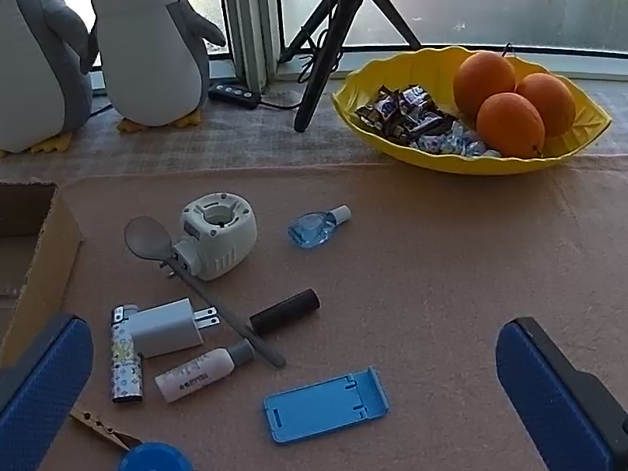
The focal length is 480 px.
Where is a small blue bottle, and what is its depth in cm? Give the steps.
Location: (309, 230)
Opposite edges: (290, 240), (350, 210)
Size in pixels = sqrt((350 - 290)^2 + (240 - 210)^2) = 67 px
Physical size ≈ 6.0 cm
Depth = focal length * physical size / size in pixels = 480 * 6.0 / 67 = 43.0 cm
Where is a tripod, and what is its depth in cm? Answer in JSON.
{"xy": [339, 5], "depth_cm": 47.4}
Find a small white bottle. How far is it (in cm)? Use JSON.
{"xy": [214, 364], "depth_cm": 30.7}
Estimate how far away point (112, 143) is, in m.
0.544
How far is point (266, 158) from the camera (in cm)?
50.2
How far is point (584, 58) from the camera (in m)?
0.607
